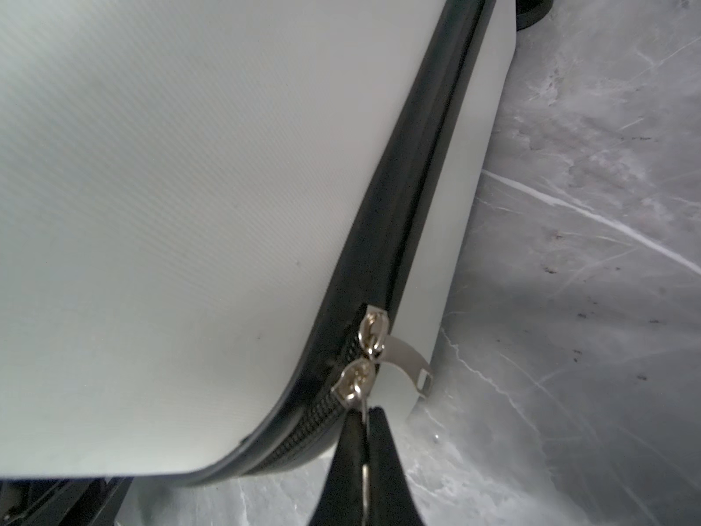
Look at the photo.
Let me know the depth of pixel (171, 494).
=> 25.4 cm
i need the depth for pixel (413, 55)
=> 10.0 cm
Give an estimate of the distance between pixel (631, 119) and pixel (269, 152).
=> 24.2 cm
How far is pixel (631, 119) from where the picture was taken?
=> 18.1 cm
Distance from pixel (171, 494) to pixel (484, 307)?
=> 28.7 cm
Which is farther out, pixel (638, 76) or pixel (269, 152)?
=> pixel (638, 76)
Is it more than 8.5 cm from the camera to pixel (656, 35)? Return a boolean.
=> true
Could you work out the distance between pixel (656, 35) and pixel (413, 55)?
=> 23.4 cm
